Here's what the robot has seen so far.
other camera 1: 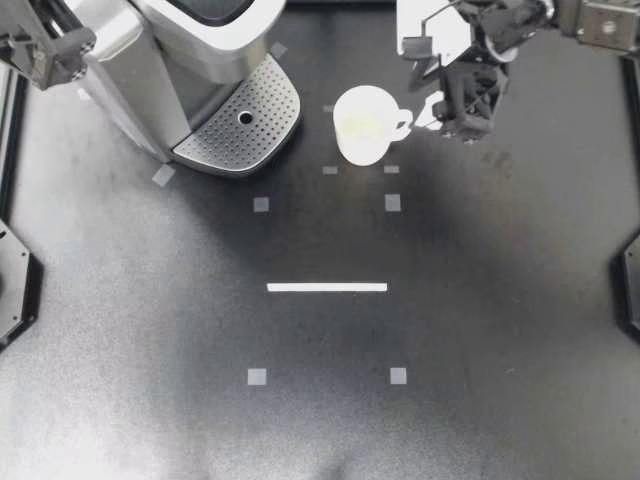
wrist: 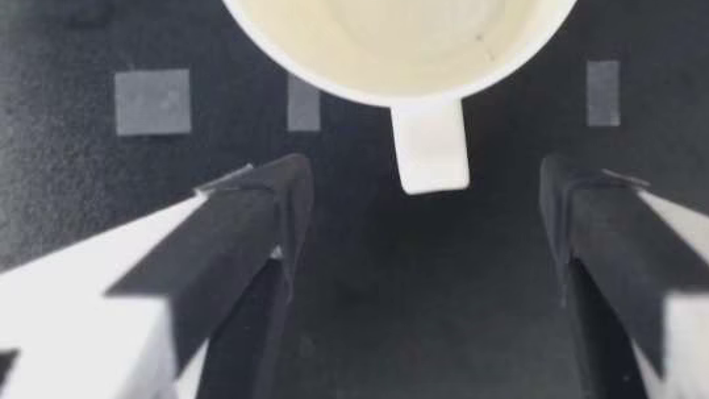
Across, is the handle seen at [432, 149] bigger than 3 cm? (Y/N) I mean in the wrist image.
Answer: N
